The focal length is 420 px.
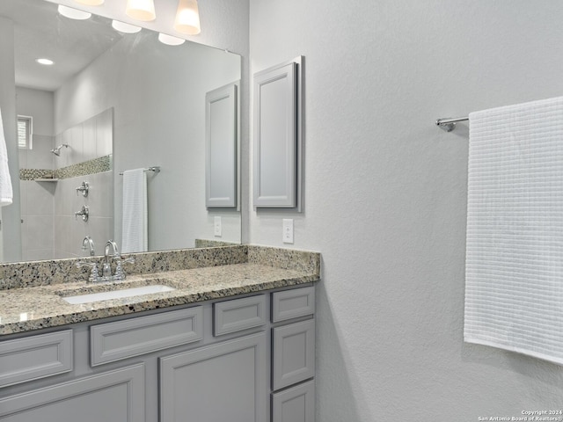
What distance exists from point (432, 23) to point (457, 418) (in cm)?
144

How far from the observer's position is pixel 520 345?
49.7 inches

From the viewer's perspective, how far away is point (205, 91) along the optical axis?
7.18 ft

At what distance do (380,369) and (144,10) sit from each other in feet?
6.18

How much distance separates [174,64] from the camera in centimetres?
207

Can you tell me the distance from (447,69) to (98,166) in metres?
1.48

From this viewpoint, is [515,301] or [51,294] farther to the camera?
[51,294]

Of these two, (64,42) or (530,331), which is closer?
(530,331)

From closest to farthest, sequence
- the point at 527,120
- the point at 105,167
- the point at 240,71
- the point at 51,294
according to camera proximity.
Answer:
1. the point at 527,120
2. the point at 51,294
3. the point at 105,167
4. the point at 240,71

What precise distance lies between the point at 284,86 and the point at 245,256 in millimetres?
916

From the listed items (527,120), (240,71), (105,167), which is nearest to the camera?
(527,120)

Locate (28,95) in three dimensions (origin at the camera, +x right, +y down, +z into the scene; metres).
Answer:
(-1.00, -0.46, 1.67)

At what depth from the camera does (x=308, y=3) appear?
202 centimetres

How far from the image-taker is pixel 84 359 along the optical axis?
131cm

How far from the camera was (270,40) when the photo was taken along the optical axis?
2.21 meters

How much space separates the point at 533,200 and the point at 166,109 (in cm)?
161

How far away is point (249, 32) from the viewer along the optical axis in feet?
7.68

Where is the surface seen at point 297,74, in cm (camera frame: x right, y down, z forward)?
(8, -66, 204)

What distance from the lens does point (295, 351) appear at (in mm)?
1895

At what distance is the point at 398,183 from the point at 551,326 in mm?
707

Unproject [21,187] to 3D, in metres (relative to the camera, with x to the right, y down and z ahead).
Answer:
(-1.03, -0.09, 1.67)

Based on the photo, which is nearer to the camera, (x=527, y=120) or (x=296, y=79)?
(x=527, y=120)

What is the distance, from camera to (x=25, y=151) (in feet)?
5.52
